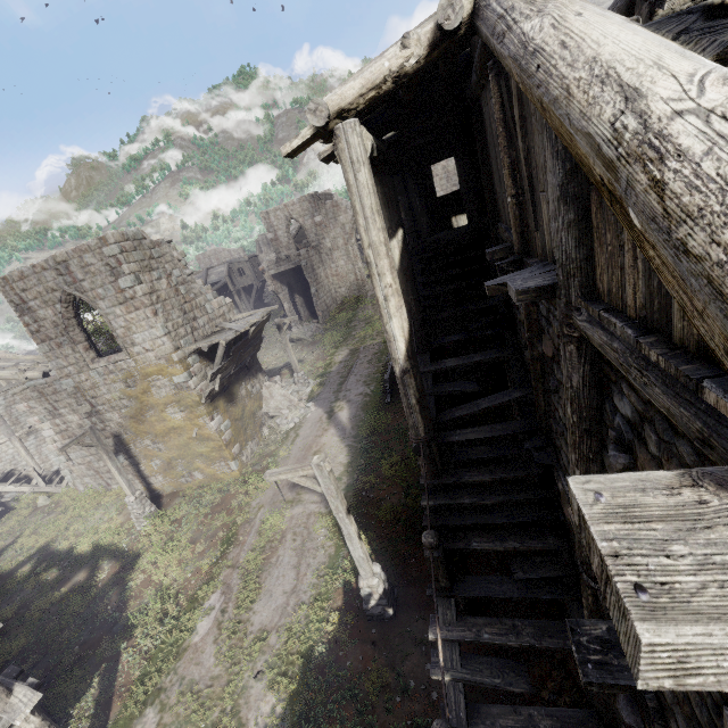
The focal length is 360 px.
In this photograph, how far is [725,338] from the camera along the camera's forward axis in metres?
1.10

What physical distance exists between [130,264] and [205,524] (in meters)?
10.7

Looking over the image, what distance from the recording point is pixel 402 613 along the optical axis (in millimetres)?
9242

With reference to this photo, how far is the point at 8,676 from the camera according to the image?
827 cm

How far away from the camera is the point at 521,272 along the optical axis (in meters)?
3.88

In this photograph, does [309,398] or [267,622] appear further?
[309,398]

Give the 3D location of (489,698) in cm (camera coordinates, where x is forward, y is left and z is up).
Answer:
(714, -246, -657)

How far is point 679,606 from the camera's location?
772 millimetres

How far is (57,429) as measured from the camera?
62.6 ft

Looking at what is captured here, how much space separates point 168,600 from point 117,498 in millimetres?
10025

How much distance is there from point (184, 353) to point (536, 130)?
49.9 ft

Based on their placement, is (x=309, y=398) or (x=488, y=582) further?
(x=309, y=398)

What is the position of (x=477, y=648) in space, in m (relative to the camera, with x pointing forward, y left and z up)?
(7.95, -2.47, -6.22)

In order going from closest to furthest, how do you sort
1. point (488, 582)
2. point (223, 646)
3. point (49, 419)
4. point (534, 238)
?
1. point (534, 238)
2. point (488, 582)
3. point (223, 646)
4. point (49, 419)

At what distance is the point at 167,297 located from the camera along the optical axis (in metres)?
15.3

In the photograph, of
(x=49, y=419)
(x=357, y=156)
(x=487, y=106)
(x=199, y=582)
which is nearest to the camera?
(x=357, y=156)

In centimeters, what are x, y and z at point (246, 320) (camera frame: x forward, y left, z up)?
(1752, 567, 211)

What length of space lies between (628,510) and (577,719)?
20.4 ft

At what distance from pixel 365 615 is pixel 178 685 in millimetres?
5066

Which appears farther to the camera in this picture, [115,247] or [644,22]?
[115,247]

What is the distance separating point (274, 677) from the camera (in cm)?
873

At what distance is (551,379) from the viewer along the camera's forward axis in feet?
15.6

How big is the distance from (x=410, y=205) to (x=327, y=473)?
6859 millimetres
